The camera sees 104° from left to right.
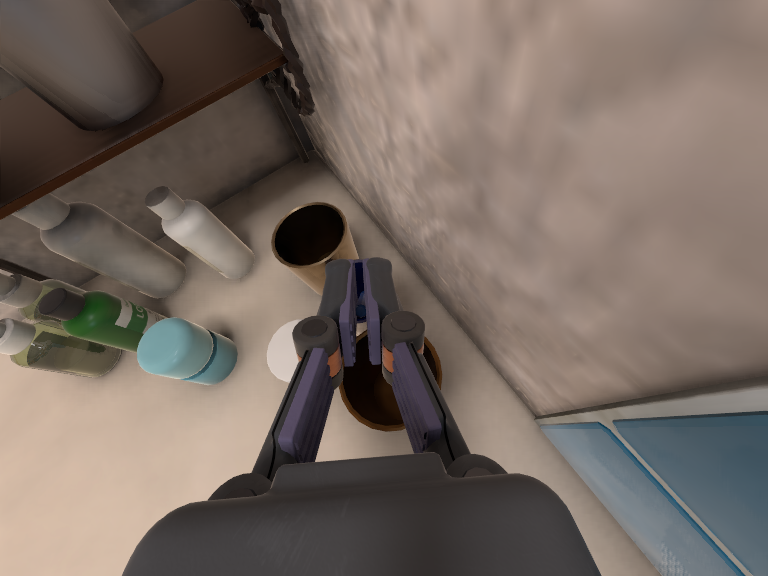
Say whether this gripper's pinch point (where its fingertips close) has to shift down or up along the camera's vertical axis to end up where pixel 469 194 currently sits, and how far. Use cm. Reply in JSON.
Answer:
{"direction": "up", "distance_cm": 4.5}

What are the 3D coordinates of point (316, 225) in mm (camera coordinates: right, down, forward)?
(-63, -59, 282)

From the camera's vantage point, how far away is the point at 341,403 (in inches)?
9.97

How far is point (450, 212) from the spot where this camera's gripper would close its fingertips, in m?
0.066

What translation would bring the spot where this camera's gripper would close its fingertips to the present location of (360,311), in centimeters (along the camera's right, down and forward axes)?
(0.0, 0.6, -0.4)

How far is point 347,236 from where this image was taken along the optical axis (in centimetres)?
24.3

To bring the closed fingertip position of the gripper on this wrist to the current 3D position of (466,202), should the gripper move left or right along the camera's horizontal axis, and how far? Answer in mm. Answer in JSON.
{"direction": "right", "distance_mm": 48}

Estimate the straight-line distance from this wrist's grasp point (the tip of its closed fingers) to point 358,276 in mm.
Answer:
120

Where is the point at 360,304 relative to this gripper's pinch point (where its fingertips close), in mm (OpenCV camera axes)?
(0, 3, -3)

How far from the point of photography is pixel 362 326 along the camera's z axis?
22.3 centimetres

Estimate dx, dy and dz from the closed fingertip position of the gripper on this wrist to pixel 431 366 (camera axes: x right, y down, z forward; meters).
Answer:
(0.043, 0.050, 0.071)

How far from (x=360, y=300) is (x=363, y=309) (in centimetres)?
2.2

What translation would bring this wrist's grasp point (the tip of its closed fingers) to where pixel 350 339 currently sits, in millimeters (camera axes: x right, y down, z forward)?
(-2, 15, -26)

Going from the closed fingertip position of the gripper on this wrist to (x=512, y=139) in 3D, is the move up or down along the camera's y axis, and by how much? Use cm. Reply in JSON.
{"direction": "up", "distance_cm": 4.9}

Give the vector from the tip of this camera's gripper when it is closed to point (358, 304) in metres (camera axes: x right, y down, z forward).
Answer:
(-0.001, 0.003, -0.001)

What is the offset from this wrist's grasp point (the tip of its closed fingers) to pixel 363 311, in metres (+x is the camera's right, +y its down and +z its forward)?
(0.002, 0.006, -0.004)

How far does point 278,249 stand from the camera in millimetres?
253

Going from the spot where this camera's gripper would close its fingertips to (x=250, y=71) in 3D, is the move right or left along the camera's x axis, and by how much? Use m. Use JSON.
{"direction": "left", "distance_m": 0.068}
